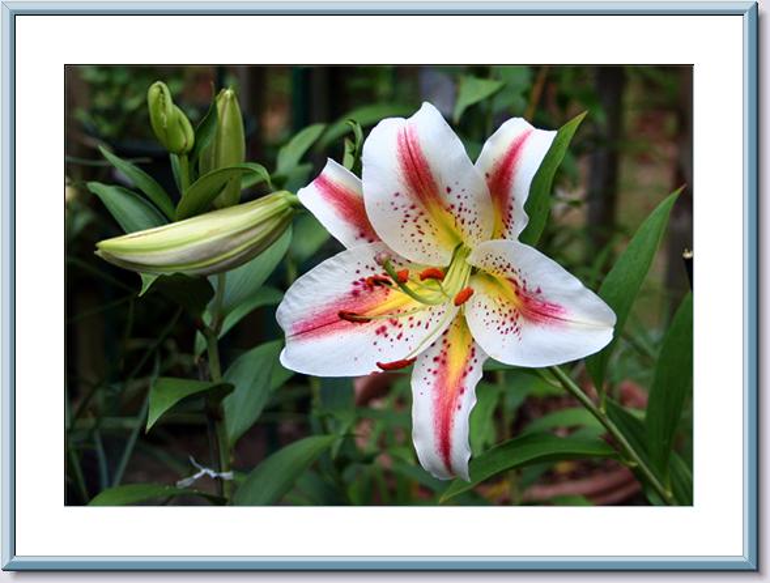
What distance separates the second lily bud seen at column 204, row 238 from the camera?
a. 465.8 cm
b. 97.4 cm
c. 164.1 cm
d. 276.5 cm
b
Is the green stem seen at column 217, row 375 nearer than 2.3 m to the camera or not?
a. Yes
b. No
a
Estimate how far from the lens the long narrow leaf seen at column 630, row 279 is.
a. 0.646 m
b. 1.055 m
b
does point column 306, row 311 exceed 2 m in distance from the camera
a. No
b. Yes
a
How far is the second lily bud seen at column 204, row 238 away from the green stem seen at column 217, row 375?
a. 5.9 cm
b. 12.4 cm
b
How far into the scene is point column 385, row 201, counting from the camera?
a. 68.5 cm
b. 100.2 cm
b
